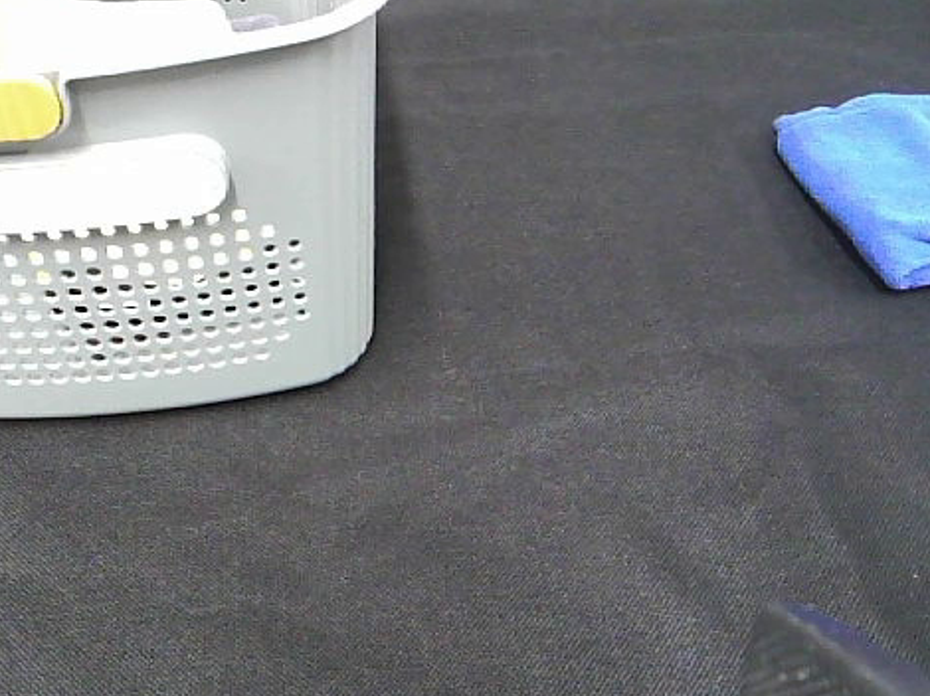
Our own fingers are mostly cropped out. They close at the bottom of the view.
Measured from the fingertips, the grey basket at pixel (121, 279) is 10.7 inches away.
